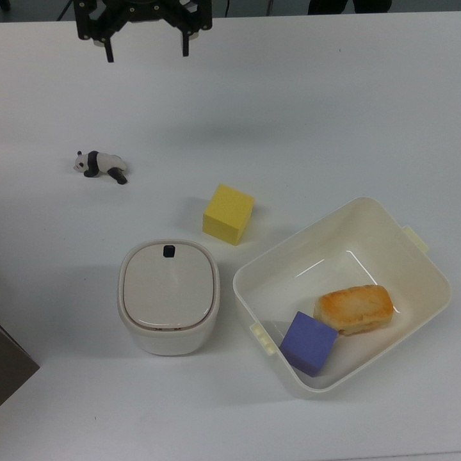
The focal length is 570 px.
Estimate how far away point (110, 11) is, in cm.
61.8
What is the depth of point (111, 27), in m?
0.610
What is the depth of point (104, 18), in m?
0.631
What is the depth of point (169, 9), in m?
0.605
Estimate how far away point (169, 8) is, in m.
0.603
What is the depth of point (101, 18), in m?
0.630
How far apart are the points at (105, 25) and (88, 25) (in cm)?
1.9
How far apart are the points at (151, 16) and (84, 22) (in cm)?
7.1
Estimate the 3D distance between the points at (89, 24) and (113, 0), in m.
0.042
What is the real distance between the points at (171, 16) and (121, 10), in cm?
5.3
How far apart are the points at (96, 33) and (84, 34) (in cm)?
1.4
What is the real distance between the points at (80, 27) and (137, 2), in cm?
8.8
